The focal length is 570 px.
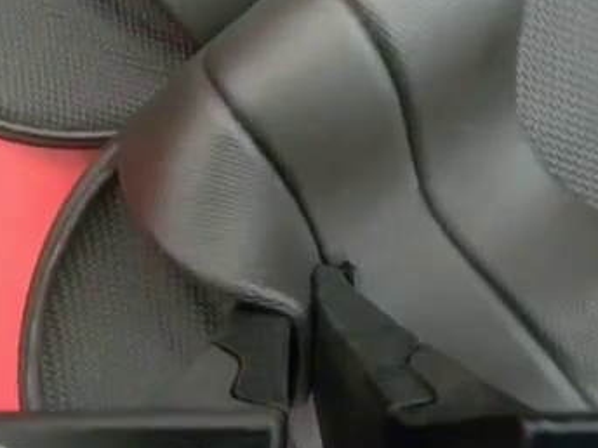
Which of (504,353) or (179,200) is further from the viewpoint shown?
(504,353)

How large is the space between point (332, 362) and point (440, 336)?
57 mm

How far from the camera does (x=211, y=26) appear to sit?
4.95 inches

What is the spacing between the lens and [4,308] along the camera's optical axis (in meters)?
0.170

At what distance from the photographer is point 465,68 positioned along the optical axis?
0.118 meters

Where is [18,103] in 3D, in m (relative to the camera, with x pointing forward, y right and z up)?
(0.136, -0.072, 0.031)

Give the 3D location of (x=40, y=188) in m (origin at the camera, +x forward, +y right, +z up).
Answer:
(0.163, -0.079, 0.011)

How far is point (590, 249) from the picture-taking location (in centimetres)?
13.8

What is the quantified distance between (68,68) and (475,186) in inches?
4.13

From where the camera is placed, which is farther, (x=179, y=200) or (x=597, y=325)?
(x=597, y=325)

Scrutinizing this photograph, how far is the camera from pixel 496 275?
13.3 cm

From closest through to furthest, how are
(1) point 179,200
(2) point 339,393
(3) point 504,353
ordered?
1. (2) point 339,393
2. (1) point 179,200
3. (3) point 504,353

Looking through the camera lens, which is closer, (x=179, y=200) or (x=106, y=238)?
(x=179, y=200)

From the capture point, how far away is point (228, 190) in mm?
102

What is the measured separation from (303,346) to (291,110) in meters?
0.043

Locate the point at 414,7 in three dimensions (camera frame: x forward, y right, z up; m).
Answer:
(0.106, 0.022, 0.041)

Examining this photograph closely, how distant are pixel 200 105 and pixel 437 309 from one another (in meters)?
0.070

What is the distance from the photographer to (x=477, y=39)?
116 mm

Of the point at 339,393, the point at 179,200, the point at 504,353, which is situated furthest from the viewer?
the point at 504,353

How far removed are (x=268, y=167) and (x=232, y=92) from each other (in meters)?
0.016

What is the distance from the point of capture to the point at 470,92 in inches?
4.80

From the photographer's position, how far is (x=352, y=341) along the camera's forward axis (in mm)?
75
